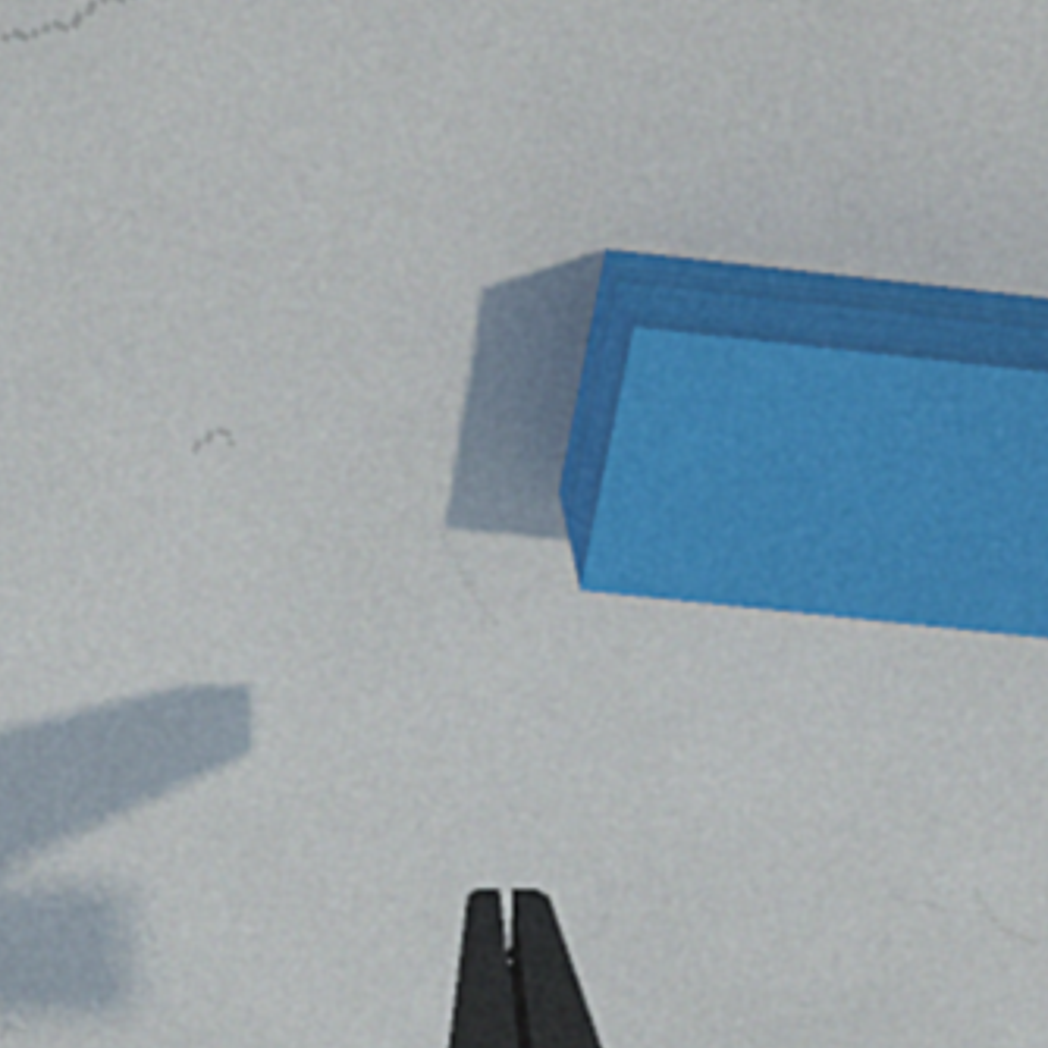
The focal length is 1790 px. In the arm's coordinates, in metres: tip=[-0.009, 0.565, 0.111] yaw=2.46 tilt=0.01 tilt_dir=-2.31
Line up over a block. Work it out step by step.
Block: at (952, 459)
Going straight down, the gripper lands at: (474, 637)
Offset right in the picture ≈ 0.035 m
Offset up in the picture ≈ 0.027 m
Picture right, in the arm's axes = (cos(yaw), sin(yaw)) = (cos(2.46), sin(2.46)) = (-0.777, 0.630)
Picture up, in the arm's axes = (-sin(yaw), cos(yaw)) = (-0.630, -0.777)
Move = offset right × picture right + offset up × picture up = 0.035 × (-0.777, 0.630) + 0.027 × (-0.630, -0.777) = (-0.044, 0.001) m
Target = tip + move = (-0.009, 0.565) + (-0.044, 0.001) = (-0.053, 0.566) m
Distance to move = √((-0.044)² + 0.001²) = 0.044 m
Lined up before moving (within 0.02 m)? 0.044 ≥ 0.02, so no
